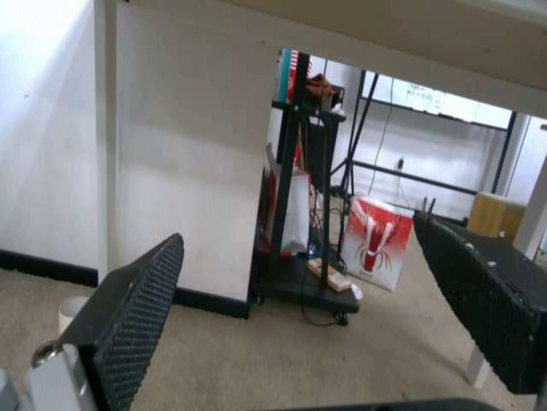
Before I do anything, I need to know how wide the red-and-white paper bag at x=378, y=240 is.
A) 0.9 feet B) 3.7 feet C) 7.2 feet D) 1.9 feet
A
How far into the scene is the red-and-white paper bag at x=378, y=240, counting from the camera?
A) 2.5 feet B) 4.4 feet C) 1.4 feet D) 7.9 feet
B
